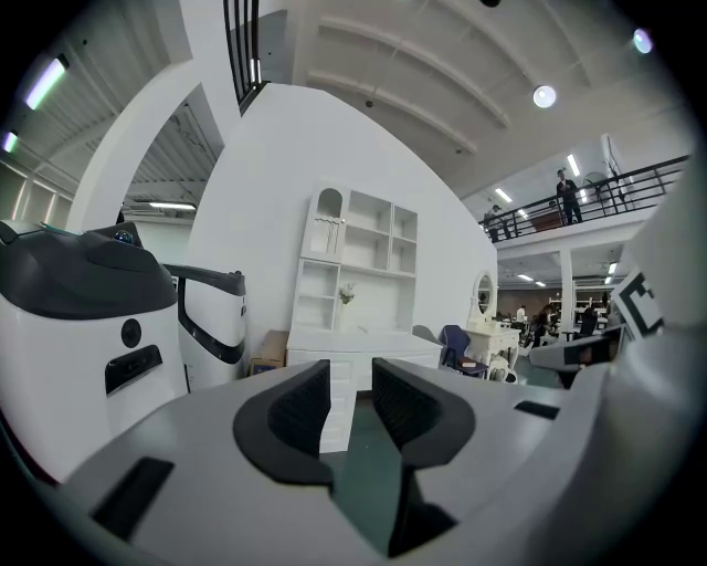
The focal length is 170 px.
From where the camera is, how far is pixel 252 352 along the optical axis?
3.982ft

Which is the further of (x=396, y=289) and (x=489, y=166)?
(x=489, y=166)

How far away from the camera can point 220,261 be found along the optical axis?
3.831 ft

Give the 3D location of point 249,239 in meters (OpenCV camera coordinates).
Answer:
(-0.876, -0.357, 1.250)

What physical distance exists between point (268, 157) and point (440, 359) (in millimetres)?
2744

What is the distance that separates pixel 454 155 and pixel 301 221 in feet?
20.036

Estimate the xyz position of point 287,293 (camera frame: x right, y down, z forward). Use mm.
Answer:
(-549, 98, 1340)

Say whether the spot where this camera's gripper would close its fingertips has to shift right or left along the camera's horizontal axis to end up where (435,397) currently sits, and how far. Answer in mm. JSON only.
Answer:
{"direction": "right", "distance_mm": 28}

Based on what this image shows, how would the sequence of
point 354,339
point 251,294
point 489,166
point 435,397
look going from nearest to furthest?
1. point 435,397
2. point 354,339
3. point 251,294
4. point 489,166

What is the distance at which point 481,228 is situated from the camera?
2.320 m

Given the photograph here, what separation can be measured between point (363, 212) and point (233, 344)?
1.528 m

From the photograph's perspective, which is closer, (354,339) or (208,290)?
(208,290)

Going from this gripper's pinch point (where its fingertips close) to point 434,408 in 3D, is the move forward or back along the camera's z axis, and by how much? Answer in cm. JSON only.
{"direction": "back", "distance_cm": 5.2}

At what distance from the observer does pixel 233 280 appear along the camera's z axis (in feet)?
2.710

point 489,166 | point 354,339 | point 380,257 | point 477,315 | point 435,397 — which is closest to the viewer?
point 435,397

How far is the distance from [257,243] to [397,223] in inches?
54.51

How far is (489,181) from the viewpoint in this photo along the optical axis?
4.288m

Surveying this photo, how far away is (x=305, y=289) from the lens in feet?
4.576

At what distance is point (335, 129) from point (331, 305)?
195.3 centimetres

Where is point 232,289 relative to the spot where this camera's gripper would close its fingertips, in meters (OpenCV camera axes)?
(-0.668, -0.014, 0.688)

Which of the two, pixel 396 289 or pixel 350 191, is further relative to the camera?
pixel 396 289

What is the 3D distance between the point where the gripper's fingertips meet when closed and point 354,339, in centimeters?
102.0

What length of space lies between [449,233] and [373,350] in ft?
6.194

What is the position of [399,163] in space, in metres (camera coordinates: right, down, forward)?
(0.569, -1.478, 1.785)

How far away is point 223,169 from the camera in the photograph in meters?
1.170

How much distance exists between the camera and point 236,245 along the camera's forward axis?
121.7cm

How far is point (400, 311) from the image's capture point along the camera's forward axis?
163.2cm
